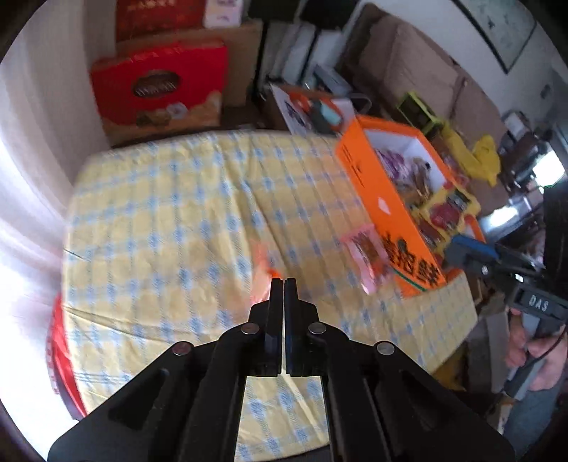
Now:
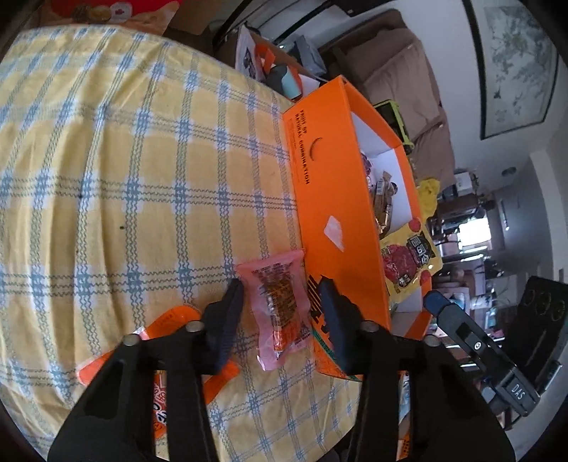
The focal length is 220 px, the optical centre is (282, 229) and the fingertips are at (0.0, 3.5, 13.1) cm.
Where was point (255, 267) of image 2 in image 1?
[349, 237]
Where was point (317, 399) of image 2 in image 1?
[410, 319]
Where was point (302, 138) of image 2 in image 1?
[351, 162]
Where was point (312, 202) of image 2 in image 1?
[369, 196]
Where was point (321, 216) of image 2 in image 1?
[375, 201]
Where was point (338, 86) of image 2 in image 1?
[357, 125]
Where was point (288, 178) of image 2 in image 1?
[352, 187]
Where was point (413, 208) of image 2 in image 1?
[445, 174]
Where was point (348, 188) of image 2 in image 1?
[384, 186]
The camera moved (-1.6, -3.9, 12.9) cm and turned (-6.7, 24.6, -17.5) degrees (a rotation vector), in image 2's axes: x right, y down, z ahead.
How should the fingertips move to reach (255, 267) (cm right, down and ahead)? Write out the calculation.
In image 1: (349, 237)
Lens distortion: small
With the camera's turn undone = (349, 237) rotated by (6.7, -24.6, 17.5) degrees = (252, 216)
Shift in y = 216 - 267 = -51 px
Pixels from centre = 216 - 229 = -13 px
Depth = (focal length * move down - pixels from centre * move ahead) / shift = (220 * (-3.9) - (-13) * 12.9) / (-51) = (-858 - (-167.7)) / (-51) = -690.3 / (-51) = 13.5 cm
Right of the camera = (x - centre x) * depth / focal length = (255 - 282) * 13.5 / 220 = -1.7 cm
Down from the camera = (y - centre y) * depth / focal length = (267 - 229) * 13.5 / 220 = 2.3 cm
From the fingertips = (right, down, depth) - fingertips = (-1.7, 2.3, 13.5) - (0.0, 3.5, 13.1) = (-1.7, -1.2, 0.4) cm
Is that point where the fingertips would close? maybe
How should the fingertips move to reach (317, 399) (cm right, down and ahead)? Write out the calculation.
In image 1: (410, 319)
Lens distortion: too large to triangulate
Depth by eye: about 15.4 cm
Right of the camera: about 3.2 cm
Down from the camera: about 15.5 cm
From the fingertips = (right, down, depth) - fingertips = (3.2, 15.5, 15.4) - (0.0, 3.5, 13.1) = (3.2, 12.0, 2.3) cm
Is that point where the fingertips would close? no
